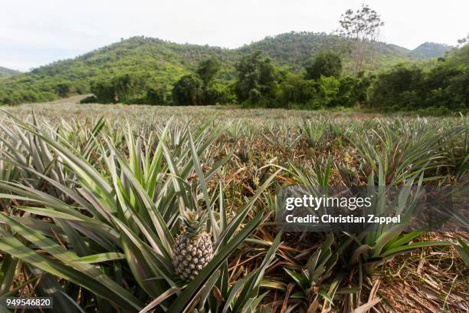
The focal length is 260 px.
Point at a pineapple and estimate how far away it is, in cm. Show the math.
Position in the image: (192, 245)
Opposite edges: (187, 281), (197, 212)
Size in pixels = √((197 − 187)² + (281 − 212)²) = 70 px
True size ≈ 19.7 cm
Depth = focal length × true size / size in pixels = 260 × 19.7 / 70 = 73.2 cm
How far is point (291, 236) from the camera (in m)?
0.843
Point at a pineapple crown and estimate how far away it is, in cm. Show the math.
Position in the image: (194, 222)
Opposite edges: (188, 235), (200, 210)
Size in pixels = √((200 − 188)² + (235 − 210)²) = 28 px
True size ≈ 7.7 cm
Depth = focal length × true size / size in pixels = 260 × 7.7 / 28 = 71.5 cm
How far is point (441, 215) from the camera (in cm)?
84.8
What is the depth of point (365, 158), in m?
0.949
